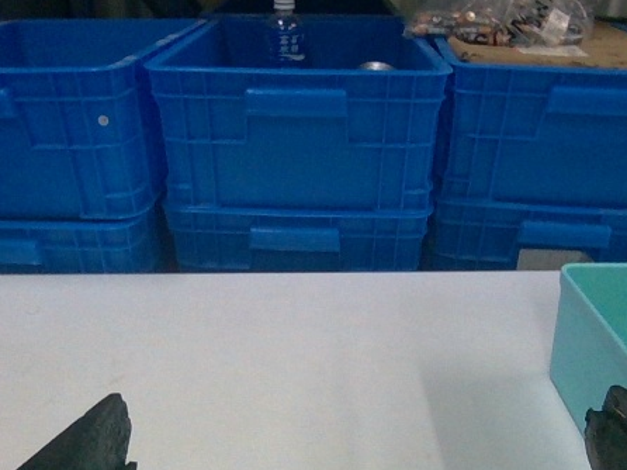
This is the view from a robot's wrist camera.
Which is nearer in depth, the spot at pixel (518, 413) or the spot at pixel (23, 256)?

The spot at pixel (518, 413)

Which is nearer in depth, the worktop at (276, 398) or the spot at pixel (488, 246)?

The worktop at (276, 398)

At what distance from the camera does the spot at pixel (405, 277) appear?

About 24.3 inches

